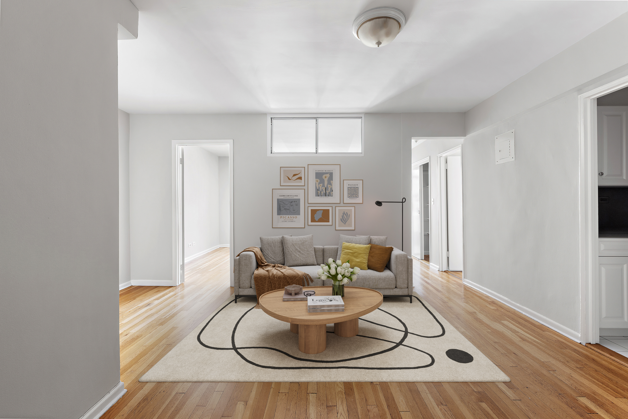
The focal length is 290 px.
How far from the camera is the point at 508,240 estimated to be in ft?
12.3

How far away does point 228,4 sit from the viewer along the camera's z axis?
7.10 ft

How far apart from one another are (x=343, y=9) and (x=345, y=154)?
2.66 m

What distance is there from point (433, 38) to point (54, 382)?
3.59 m

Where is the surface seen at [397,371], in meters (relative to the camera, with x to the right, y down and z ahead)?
(0.63, 1.22, 2.17)

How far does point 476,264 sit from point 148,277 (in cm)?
526

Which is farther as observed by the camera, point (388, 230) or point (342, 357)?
point (388, 230)

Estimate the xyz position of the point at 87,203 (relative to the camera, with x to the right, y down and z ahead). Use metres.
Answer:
(-1.34, -0.04, 1.71)

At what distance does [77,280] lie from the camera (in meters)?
1.62

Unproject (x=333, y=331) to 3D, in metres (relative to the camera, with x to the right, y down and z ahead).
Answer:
(0.20, 1.22, 2.87)

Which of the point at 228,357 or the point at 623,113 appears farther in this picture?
the point at 623,113

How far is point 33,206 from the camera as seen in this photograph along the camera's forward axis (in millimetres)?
1371

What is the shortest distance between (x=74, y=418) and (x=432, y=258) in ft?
19.3

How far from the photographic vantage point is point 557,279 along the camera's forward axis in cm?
296

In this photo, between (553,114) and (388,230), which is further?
(388,230)

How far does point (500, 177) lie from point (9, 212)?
4684 millimetres

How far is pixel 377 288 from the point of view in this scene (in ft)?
12.5

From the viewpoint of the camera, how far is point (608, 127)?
296cm

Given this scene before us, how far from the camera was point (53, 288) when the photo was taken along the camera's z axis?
1.46 meters

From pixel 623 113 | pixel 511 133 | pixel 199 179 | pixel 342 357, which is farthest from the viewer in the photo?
pixel 199 179

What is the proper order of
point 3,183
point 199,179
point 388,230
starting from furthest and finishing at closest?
point 199,179 > point 388,230 > point 3,183

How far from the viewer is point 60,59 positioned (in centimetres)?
152

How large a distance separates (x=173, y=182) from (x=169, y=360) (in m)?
3.07
